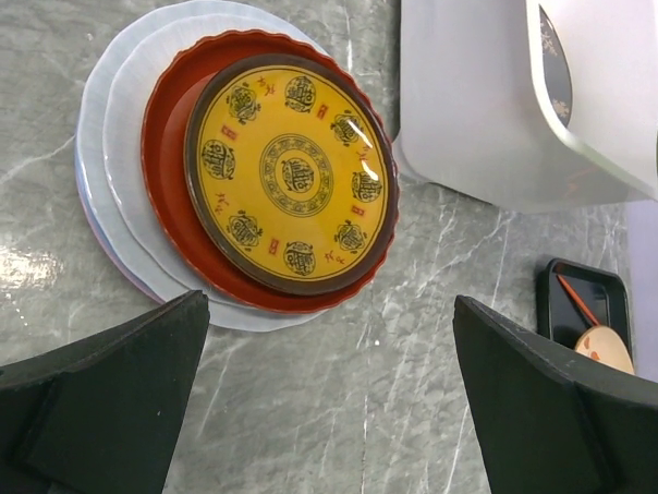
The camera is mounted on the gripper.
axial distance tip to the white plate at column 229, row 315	5 cm
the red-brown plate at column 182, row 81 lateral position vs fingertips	9 cm left
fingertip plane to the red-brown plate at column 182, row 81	14 cm
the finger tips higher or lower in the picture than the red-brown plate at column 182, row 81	lower
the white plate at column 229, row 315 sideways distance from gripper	6 cm left
